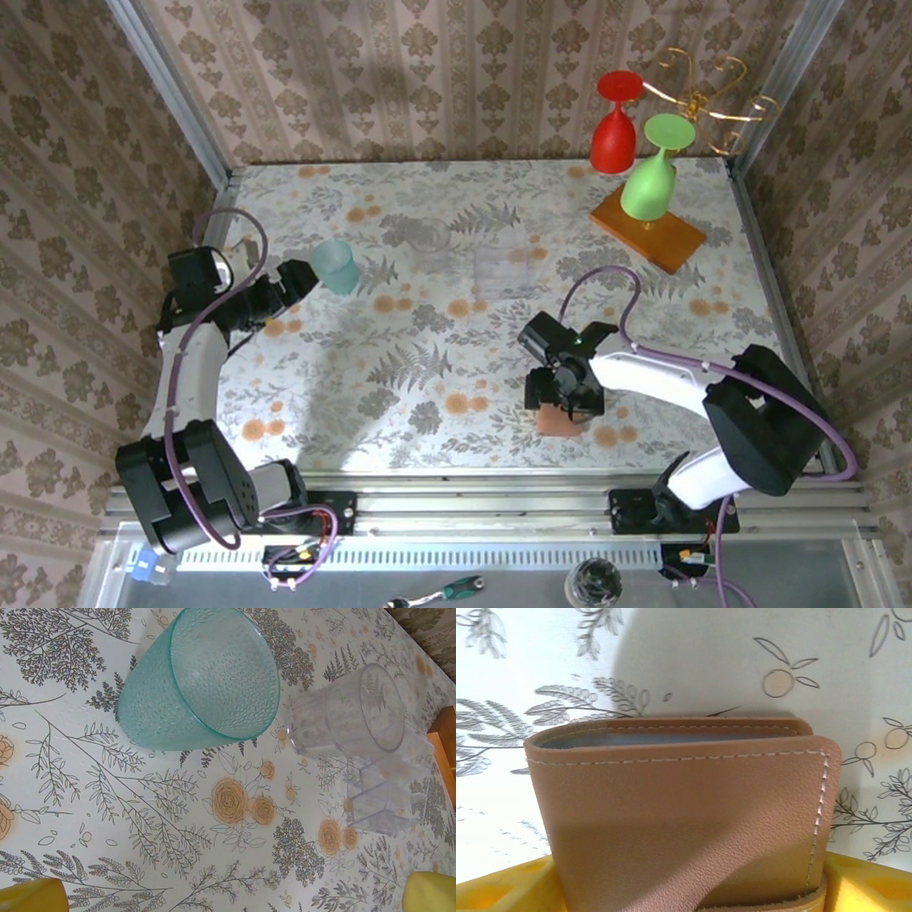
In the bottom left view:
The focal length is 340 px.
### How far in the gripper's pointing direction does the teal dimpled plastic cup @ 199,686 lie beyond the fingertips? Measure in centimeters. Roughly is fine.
18 centimeters.

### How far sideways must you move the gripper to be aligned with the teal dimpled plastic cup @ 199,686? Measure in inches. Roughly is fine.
For the teal dimpled plastic cup @ 199,686: 1 inch left.

